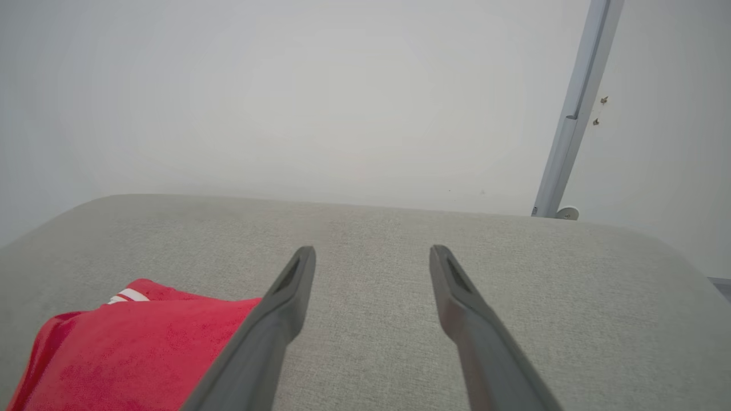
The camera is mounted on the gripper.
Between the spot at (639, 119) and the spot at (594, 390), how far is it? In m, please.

0.525 m

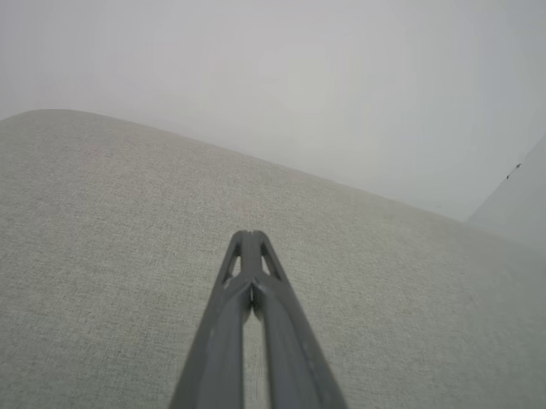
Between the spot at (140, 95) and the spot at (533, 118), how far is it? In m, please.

0.864 m

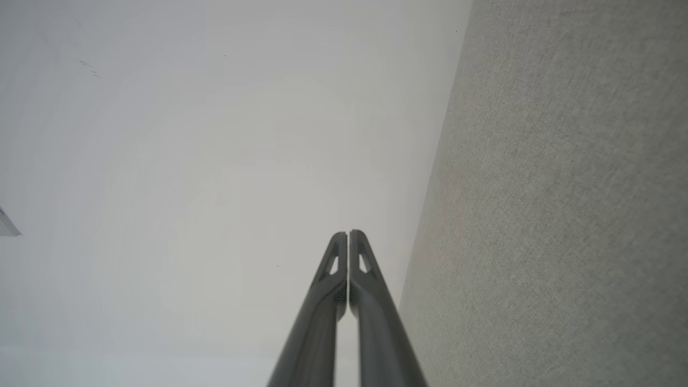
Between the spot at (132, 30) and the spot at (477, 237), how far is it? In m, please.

0.576 m

